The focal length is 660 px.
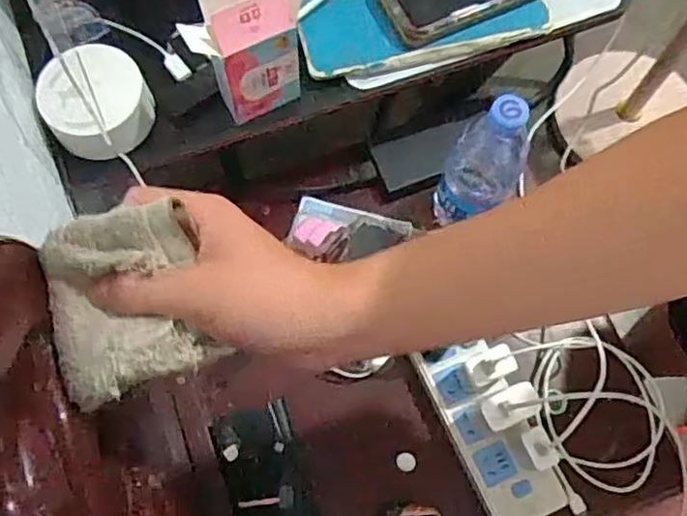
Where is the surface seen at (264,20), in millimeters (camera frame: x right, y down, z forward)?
(-62, -184, 524)

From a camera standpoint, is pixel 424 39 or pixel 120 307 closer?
pixel 120 307

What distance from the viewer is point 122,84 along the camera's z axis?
585 mm

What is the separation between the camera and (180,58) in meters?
0.62

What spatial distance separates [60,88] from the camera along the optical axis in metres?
0.58

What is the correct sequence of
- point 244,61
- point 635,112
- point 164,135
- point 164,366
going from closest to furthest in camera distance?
point 164,366 < point 244,61 < point 164,135 < point 635,112

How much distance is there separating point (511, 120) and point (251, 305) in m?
0.33

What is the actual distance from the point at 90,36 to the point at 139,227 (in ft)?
1.18

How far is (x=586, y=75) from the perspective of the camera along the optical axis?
1.35 m

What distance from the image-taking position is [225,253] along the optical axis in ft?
1.06

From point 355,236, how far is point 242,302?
387mm

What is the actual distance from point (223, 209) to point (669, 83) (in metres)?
1.28

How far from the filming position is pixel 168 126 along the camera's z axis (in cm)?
60.6

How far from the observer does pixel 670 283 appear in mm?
335

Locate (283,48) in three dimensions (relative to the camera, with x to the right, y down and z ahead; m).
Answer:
(-0.050, -0.173, 0.555)

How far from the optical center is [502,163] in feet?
1.99

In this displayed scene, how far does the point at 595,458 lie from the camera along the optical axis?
644 mm

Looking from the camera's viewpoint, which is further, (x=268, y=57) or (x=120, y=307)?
(x=268, y=57)

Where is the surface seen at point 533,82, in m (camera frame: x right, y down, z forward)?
(0.373, -0.343, 1.325)

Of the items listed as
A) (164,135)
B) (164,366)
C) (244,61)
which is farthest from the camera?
(164,135)

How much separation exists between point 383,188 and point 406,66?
13.6cm

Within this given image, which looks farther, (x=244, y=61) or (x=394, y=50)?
(x=394, y=50)

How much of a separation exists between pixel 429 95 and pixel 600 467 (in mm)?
438
